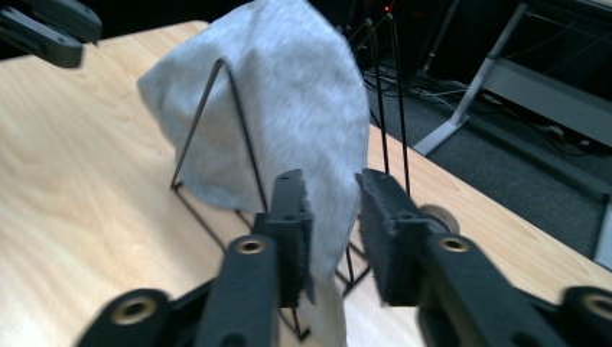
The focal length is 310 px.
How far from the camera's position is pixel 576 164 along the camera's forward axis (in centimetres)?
152.5

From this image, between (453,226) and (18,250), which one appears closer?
(18,250)

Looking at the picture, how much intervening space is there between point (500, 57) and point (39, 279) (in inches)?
62.06

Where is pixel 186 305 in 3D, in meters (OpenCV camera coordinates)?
(-0.023, 0.026, 0.061)

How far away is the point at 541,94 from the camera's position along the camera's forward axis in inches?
50.47

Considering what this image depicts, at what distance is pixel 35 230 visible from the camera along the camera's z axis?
266 millimetres

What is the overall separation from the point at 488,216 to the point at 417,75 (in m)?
1.668

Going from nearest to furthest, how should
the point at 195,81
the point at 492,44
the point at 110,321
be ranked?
1. the point at 110,321
2. the point at 195,81
3. the point at 492,44

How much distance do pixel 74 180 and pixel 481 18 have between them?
6.201 feet

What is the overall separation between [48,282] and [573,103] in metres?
1.638

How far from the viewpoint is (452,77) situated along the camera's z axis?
1859 millimetres

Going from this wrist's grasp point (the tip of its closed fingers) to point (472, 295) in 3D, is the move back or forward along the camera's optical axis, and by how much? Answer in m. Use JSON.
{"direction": "back", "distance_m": 0.060}

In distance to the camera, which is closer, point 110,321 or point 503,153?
point 110,321

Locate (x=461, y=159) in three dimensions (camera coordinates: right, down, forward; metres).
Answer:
(0.711, -0.061, 1.427)

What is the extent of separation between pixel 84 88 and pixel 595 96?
160.3 cm

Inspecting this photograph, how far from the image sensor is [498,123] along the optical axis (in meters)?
1.681

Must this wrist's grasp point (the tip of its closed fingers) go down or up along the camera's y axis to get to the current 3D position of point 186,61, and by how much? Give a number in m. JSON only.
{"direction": "up", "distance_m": 0.087}

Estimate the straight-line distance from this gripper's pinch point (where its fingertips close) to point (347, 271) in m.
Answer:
0.192

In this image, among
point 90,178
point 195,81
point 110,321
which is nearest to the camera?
point 110,321

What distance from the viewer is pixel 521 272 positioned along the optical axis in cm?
31.5

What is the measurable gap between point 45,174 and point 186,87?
0.193m

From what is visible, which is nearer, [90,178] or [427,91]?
[90,178]

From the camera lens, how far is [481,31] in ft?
5.359

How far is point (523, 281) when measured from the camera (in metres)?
0.308

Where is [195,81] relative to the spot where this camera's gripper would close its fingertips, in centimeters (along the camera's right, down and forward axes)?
(-8.9, -7.3, 11.6)

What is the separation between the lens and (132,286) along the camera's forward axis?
0.805 ft

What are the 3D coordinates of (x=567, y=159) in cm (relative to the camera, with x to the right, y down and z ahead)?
(130.0, -6.7, 154.1)
